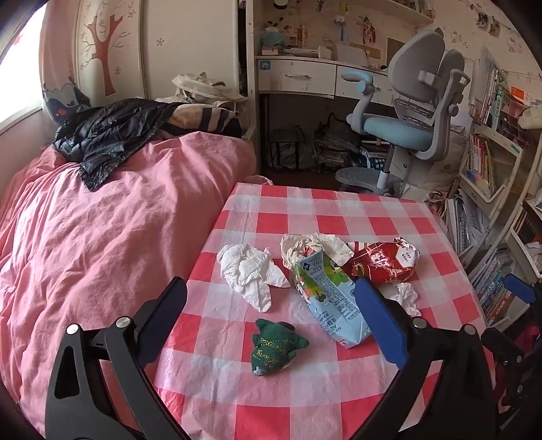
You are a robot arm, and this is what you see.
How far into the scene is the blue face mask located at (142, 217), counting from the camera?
I don't see a blue face mask.
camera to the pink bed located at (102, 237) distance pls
Roughly 0.264 m
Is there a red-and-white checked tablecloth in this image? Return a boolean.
True
